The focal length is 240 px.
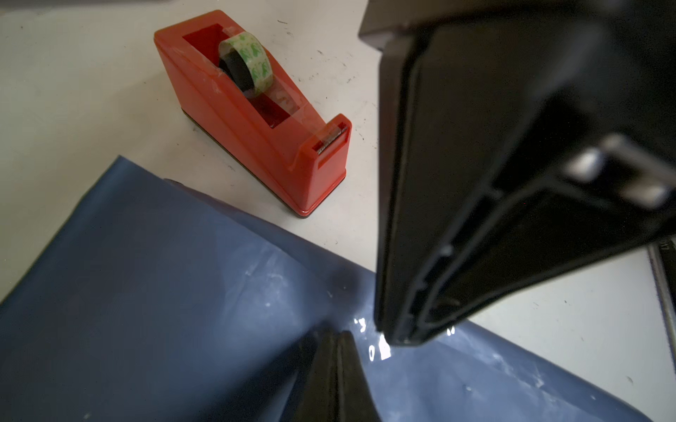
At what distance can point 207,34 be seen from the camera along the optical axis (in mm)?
170

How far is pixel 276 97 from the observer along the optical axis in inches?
6.74

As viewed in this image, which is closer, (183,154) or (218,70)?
(218,70)

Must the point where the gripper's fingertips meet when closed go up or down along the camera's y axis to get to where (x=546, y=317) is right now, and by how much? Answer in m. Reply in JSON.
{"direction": "down", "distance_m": 0.038}

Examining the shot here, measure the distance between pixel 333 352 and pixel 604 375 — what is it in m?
0.27

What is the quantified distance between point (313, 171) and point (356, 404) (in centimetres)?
11.8

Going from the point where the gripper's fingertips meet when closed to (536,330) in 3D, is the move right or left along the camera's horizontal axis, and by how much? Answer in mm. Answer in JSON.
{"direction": "right", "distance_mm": 169}

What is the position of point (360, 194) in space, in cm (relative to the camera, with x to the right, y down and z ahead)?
(2.2, -1.3, 21.7)

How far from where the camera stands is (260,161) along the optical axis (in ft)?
0.57

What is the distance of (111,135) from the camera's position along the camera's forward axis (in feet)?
0.63

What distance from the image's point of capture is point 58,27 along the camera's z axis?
0.23 meters

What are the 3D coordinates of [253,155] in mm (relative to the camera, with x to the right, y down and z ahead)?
(-61, -37, 174)

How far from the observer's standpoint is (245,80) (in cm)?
16.3

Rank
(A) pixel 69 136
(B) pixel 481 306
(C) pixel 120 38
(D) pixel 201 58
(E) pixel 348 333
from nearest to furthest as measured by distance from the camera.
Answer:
(B) pixel 481 306, (E) pixel 348 333, (D) pixel 201 58, (A) pixel 69 136, (C) pixel 120 38

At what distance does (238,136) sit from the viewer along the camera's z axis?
17.0 centimetres

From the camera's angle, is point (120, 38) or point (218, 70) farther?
point (120, 38)

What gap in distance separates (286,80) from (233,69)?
37 mm

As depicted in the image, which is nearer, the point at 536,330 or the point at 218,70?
the point at 218,70

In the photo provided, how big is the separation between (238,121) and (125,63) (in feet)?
0.56

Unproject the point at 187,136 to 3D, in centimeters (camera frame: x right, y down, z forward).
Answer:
(-13.1, -6.0, 20.7)

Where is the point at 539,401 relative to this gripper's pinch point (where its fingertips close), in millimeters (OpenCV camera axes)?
(95, 34, 15)

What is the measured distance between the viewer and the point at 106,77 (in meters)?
0.22

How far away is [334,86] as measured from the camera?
273mm

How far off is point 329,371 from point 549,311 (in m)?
0.24

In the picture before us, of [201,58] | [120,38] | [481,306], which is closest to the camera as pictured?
[481,306]

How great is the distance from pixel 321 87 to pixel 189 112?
13.8 centimetres

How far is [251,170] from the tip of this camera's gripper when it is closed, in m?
0.14
